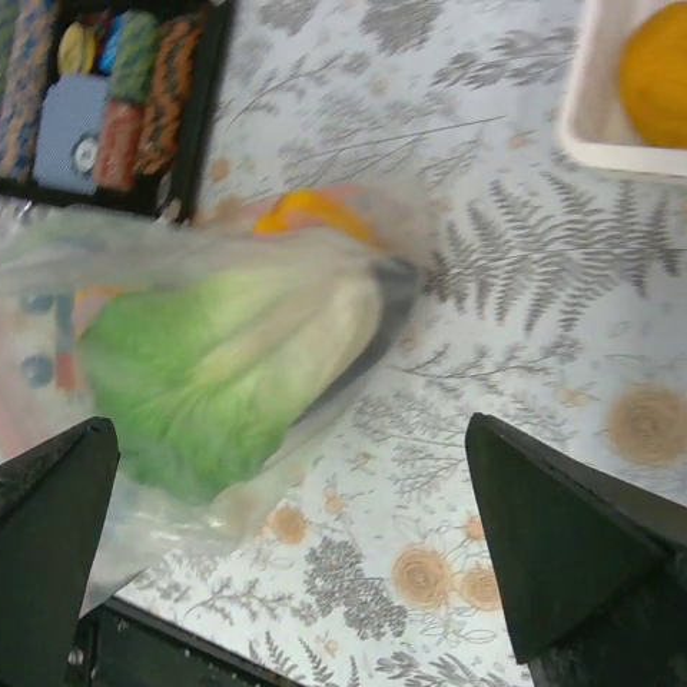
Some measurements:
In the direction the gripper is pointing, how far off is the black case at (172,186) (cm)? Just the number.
33.5
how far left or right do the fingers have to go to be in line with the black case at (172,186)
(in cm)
9.6 to the left
